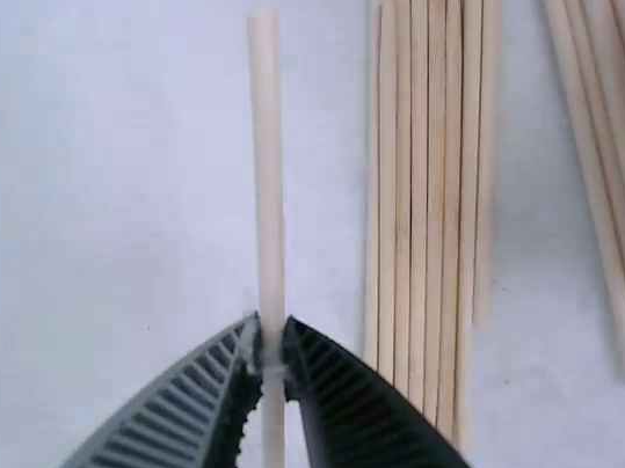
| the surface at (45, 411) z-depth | 23.4 cm |
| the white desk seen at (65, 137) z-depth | 21.0 cm |
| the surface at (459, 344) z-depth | 19.2 cm |
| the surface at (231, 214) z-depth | 20.2 cm |
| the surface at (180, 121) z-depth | 19.9 cm |
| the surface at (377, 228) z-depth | 19.0 cm |
